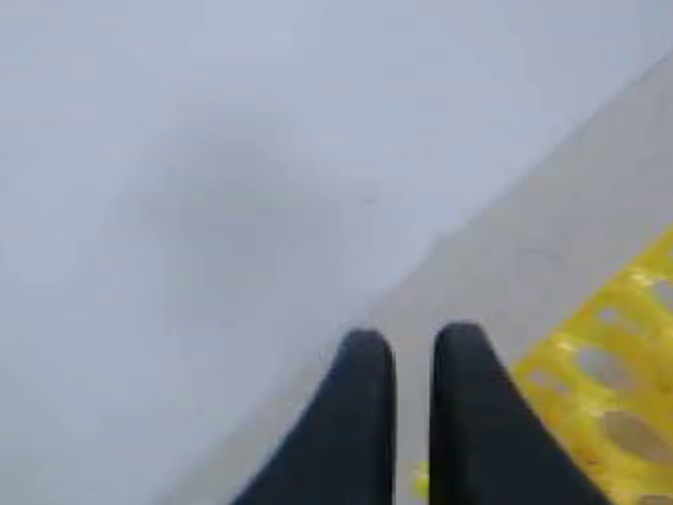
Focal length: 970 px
<question>If I'm looking through this camera, how far away is the spot at [561, 20]?
1: 40.0 in
2: 25.3 in</question>
<answer>2</answer>
<question>Checking: how far is the spot at [359, 36] from my camera right now?
1: 5.0 in
2: 26.0 in
3: 8.7 in
4: 15.1 in</question>
<answer>2</answer>
<question>What's the z-distance of the spot at [503, 199] from the camera?
1: 15.3 in
2: 86.9 in
3: 27.3 in
4: 48.7 in</question>
<answer>3</answer>
<question>which of the spot at [363, 208] and the spot at [664, 303] does the camera see from farther away
1: the spot at [664, 303]
2: the spot at [363, 208]</question>
<answer>2</answer>
<question>Tell me the distance between the camera and the spot at [555, 44].
1: 9.2 in
2: 15.3 in
3: 43.0 in
4: 25.7 in</question>
<answer>4</answer>
<question>What's the camera's distance to the spot at [191, 72]?
1: 13.0 in
2: 27.0 in</question>
<answer>2</answer>
